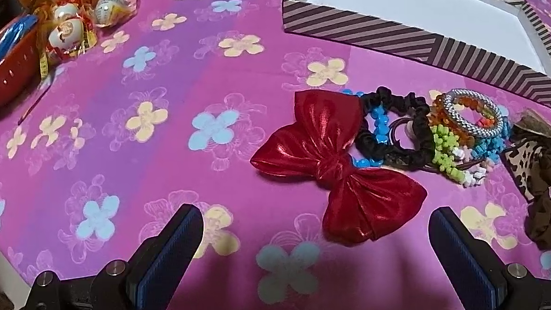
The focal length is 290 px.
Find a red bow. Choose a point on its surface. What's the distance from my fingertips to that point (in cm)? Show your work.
Where the fingertips would meet: pixel (314, 208), depth ≈ 13.1 cm
Red bow: pixel (342, 165), depth ≈ 16.8 cm
Ahead = object depth - fingertip depth = 16.8 - 13.1 = 3.7 cm
Right of the fingertips ≈ 1.7 cm
Down from the fingertips ≈ -1.6 cm
Total distance = √(ahead² + right² + down²) = √(3.7² + 1.7² + (-1.6)²) = 4.4 cm
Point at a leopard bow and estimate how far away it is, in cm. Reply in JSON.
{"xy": [525, 160], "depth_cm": 18.9}
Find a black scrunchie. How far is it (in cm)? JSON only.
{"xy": [394, 132], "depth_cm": 20.6}
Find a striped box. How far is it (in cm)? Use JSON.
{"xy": [356, 29], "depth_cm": 25.1}
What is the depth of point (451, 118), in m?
0.193
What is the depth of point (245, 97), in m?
0.223
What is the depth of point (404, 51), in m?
0.255
